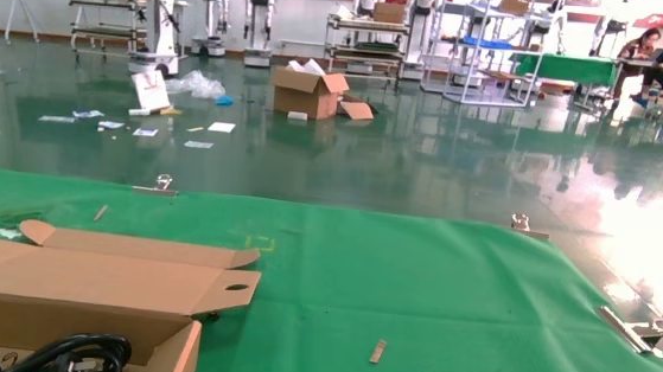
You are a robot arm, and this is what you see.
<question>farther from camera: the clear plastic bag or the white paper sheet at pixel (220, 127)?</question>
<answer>clear plastic bag</answer>
